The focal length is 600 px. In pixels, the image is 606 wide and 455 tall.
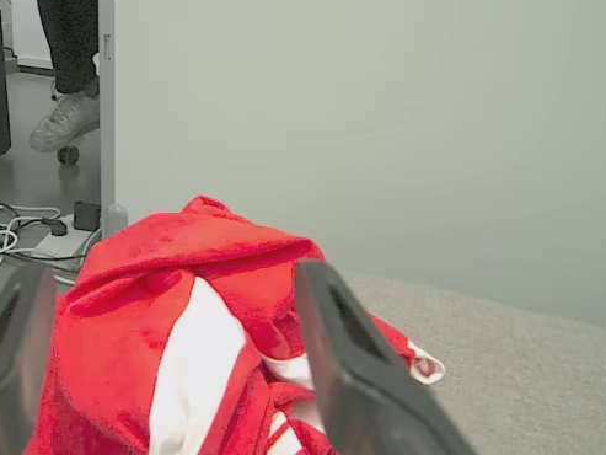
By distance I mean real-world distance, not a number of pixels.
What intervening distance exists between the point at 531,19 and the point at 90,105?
126.8cm

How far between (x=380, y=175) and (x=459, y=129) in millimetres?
107

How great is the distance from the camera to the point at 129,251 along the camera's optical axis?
32.0cm

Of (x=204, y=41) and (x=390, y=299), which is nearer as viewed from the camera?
(x=390, y=299)

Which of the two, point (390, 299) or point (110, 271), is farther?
point (390, 299)

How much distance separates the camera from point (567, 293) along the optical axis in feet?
2.57

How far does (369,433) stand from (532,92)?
70.9cm

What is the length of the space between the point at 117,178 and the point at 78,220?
1.667 feet

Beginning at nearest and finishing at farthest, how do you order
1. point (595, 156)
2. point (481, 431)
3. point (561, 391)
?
point (481, 431) < point (561, 391) < point (595, 156)

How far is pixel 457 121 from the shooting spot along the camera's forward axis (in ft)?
2.47

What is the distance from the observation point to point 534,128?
733 millimetres

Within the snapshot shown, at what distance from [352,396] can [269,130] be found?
2.493ft

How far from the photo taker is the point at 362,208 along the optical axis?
824 mm

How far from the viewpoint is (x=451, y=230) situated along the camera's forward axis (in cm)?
79.9

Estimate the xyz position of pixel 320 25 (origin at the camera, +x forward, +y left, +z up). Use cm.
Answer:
(75.8, -1.9, 24.7)

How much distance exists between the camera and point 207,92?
83.0 centimetres

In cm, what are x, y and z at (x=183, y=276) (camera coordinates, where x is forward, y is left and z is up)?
(30.2, 6.0, -2.5)

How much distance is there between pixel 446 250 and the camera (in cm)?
80.9

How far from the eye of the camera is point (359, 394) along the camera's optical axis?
0.08m

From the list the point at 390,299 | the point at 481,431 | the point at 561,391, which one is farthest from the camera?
the point at 390,299

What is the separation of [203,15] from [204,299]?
59.8 centimetres

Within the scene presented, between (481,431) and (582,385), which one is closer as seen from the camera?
(481,431)

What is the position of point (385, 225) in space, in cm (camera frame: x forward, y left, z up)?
(82.2, -10.4, 0.2)
